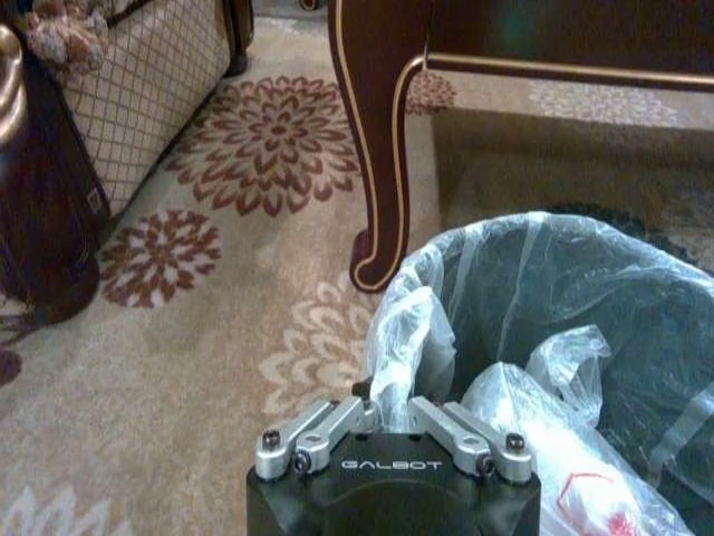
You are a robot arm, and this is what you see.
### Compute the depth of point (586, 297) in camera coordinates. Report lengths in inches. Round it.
10

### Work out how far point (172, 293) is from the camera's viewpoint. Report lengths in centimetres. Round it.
65

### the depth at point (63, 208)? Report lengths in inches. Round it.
22

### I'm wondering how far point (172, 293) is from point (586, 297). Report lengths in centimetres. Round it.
64

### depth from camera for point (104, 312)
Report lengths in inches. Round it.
25

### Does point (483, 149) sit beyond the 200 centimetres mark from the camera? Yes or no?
No.

